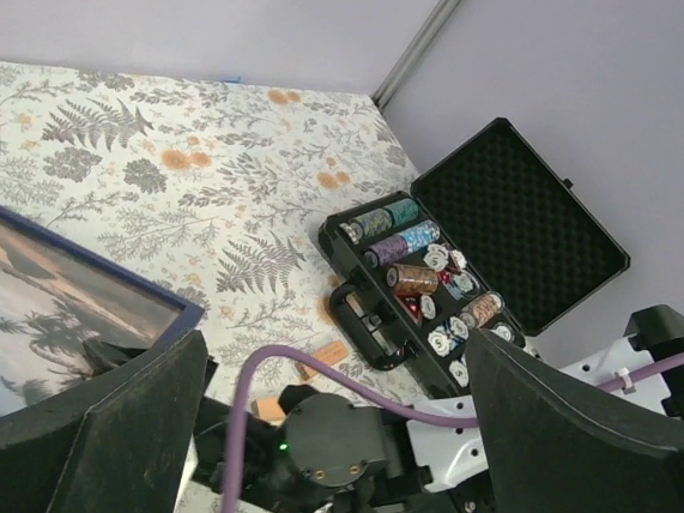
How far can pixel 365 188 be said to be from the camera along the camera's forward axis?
0.94 m

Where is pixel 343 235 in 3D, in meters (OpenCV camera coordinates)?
(0.002, -0.030, 0.761)

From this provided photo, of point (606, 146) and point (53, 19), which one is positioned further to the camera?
point (606, 146)

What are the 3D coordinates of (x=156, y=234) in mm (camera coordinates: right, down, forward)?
(-240, -28, 669)

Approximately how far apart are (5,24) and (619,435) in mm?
830

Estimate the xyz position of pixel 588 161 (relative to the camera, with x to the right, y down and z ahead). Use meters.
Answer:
(0.419, -0.161, 0.870)

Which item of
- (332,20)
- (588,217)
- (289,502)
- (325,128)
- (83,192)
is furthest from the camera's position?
(325,128)

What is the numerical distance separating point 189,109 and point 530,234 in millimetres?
595

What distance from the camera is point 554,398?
8.9 centimetres

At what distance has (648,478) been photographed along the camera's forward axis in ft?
0.20

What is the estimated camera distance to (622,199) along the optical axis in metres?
0.84

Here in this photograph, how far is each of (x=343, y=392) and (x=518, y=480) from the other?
1.904ft

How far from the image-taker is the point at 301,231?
0.80m

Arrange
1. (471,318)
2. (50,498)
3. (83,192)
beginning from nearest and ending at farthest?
(50,498) → (83,192) → (471,318)

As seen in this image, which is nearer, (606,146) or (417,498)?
(417,498)

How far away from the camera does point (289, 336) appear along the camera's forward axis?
2.232 ft

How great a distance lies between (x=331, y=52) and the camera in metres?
0.99

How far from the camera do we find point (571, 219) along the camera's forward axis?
2.780ft

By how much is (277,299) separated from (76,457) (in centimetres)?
63.3

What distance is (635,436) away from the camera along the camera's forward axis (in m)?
0.07

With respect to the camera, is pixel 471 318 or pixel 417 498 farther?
pixel 471 318

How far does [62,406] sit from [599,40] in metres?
0.95

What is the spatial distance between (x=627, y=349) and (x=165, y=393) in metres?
0.34
